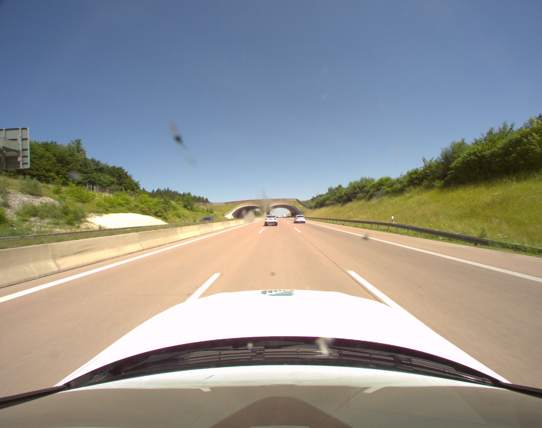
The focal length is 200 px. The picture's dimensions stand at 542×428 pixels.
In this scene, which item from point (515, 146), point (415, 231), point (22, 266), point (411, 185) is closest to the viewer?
point (22, 266)

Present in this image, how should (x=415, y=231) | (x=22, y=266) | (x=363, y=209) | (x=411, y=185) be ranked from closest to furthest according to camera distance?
(x=22, y=266), (x=415, y=231), (x=411, y=185), (x=363, y=209)

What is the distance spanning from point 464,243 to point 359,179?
1991 inches

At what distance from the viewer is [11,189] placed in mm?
33705

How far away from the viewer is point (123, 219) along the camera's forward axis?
136ft

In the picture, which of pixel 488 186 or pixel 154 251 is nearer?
pixel 154 251

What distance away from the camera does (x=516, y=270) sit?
5.15 m

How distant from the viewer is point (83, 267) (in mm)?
6193

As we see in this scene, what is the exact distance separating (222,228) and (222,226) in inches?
37.3

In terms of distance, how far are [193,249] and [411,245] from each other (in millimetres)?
9935

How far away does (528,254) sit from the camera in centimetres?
706

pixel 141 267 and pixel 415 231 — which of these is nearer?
pixel 141 267

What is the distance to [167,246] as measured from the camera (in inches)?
397

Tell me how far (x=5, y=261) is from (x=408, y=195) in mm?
35090

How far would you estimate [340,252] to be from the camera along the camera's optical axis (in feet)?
25.8

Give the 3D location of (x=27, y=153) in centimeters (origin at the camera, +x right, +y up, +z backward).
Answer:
(-1782, 420, -1463)

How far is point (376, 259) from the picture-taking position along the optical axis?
6.67 metres

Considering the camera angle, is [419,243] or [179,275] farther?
[419,243]

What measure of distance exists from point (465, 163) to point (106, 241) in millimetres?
31287

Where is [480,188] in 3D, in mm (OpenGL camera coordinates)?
(18674, 2175, -18422)

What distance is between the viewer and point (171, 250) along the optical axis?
896 cm

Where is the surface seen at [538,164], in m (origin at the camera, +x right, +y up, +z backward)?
(21.62, 3.95, -16.63)

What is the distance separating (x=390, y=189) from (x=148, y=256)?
3874cm
